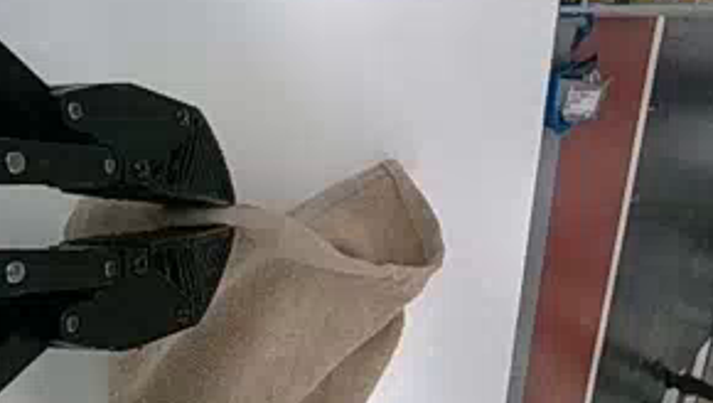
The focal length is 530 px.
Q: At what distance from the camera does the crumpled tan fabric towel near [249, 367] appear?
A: 29.5 cm
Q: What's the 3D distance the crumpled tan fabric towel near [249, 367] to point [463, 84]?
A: 26.1 cm
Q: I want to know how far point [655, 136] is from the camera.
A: 289.4 cm
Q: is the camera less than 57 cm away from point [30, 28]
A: yes
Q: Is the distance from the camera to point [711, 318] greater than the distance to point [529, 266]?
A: yes
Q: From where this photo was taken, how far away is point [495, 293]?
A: 52.4 cm
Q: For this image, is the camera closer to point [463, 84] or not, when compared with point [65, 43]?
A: no
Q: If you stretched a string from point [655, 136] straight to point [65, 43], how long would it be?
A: 324.2 cm
